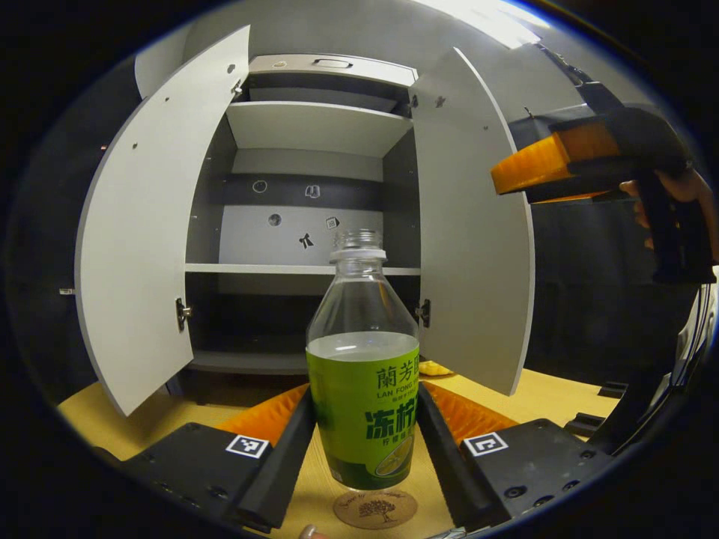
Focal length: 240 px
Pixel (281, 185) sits 634 millimetres from the camera.
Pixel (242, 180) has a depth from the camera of 602 millimetres.
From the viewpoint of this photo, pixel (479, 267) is 315 millimetres away.
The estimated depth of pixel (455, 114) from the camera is 328 millimetres.
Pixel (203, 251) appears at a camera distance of 456 millimetres.
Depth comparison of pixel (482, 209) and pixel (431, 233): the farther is pixel (431, 233).
